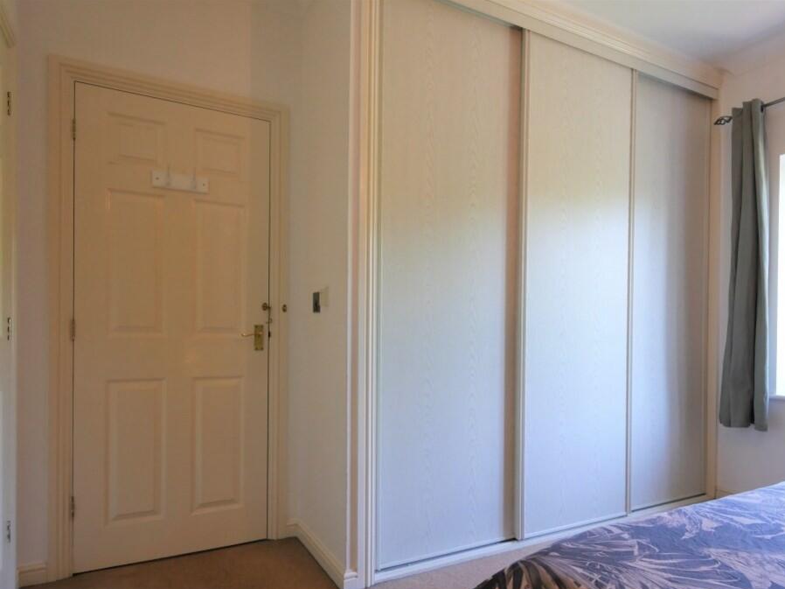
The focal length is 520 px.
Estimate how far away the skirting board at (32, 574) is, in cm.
204.9
